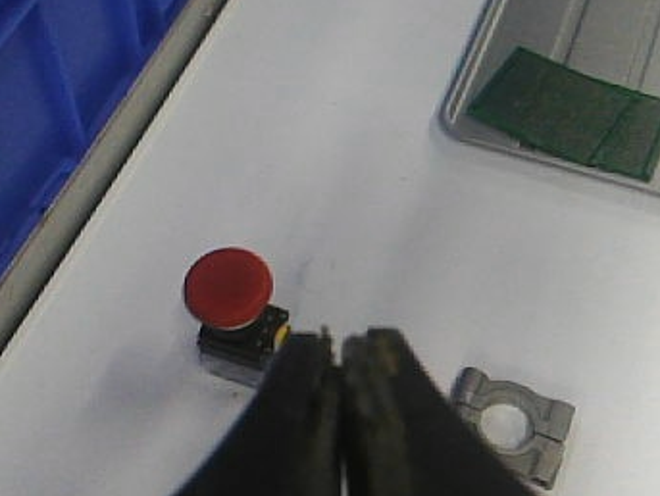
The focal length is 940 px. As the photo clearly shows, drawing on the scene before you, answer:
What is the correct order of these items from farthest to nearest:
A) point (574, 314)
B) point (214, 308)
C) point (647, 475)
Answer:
point (574, 314) → point (647, 475) → point (214, 308)

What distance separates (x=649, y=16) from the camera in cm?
56.5

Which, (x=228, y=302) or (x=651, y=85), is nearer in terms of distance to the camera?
(x=228, y=302)

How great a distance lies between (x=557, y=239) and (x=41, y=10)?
0.906 ft

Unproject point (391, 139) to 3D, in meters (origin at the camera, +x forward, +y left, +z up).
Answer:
(0.532, -0.035, 0.062)

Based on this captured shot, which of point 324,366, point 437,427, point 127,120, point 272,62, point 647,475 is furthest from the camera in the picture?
point 272,62

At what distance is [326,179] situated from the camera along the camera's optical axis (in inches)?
20.52

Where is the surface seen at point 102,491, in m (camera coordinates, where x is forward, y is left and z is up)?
(0.439, 0.103, -0.109)

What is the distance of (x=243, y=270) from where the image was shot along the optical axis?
0.406 metres

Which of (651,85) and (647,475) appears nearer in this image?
(647,475)

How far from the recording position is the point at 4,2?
37.8cm

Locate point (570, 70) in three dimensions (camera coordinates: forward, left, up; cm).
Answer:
(54.7, -14.1, 10.4)

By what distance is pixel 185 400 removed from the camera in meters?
0.458

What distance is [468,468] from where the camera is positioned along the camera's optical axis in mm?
88

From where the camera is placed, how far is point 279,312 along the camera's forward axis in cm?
43.7

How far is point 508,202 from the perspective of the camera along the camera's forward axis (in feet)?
1.658

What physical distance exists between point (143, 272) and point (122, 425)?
83mm

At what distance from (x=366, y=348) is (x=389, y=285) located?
0.367 meters

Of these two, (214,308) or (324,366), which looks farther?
(214,308)

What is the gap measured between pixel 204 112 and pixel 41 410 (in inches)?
7.56

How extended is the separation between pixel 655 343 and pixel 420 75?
20.4 centimetres

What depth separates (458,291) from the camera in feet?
1.577
